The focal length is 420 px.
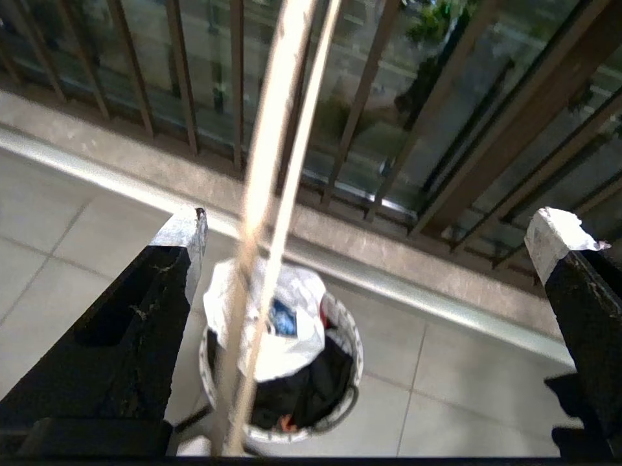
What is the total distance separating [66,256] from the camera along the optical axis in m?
1.287

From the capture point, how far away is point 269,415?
0.914 metres

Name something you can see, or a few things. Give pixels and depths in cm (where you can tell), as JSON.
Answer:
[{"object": "white garment", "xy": [265, 353]}, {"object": "round laundry basket", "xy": [354, 353], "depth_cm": 96.5}]

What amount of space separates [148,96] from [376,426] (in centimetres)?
108.6

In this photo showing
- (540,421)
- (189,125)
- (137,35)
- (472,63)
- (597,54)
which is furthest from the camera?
(540,421)

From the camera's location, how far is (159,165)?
114.8 centimetres

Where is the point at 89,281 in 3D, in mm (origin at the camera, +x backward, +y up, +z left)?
(-1267, -144, 648)

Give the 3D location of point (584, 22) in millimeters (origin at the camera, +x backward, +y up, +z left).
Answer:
(-514, 270, -350)

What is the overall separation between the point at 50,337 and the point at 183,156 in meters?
0.630

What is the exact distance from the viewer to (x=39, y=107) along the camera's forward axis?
116.6cm

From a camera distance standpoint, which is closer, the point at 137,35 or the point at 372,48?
the point at 372,48

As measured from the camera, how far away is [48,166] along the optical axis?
1318 millimetres

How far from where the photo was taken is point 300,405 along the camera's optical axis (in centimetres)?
91.9

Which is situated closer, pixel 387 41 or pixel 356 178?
pixel 387 41

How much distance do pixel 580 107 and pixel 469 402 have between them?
0.962 meters

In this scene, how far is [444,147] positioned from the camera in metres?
0.837

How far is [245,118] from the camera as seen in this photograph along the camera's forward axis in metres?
0.966

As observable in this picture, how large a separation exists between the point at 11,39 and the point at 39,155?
1.188 feet
